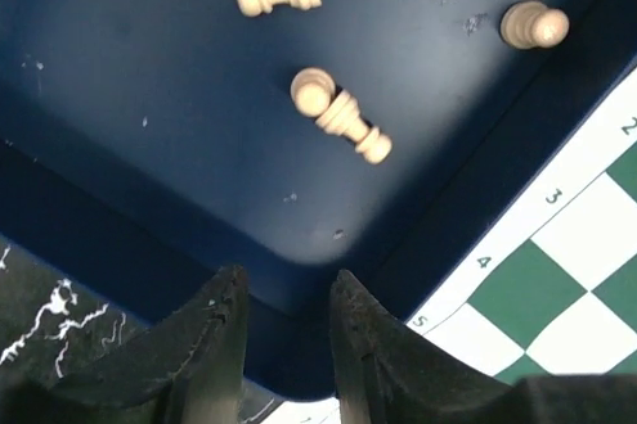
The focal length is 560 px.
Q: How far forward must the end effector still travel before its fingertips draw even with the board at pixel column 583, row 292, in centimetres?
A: 4.0
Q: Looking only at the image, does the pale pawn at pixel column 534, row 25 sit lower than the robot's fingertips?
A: No
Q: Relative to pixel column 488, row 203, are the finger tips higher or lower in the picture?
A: Lower
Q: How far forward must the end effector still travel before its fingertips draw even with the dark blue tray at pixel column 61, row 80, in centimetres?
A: 9.0
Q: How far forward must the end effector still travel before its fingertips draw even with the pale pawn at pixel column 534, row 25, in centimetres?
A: 7.3
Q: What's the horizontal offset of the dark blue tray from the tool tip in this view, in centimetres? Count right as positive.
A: -8.6
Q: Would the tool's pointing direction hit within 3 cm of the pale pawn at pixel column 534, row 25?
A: No
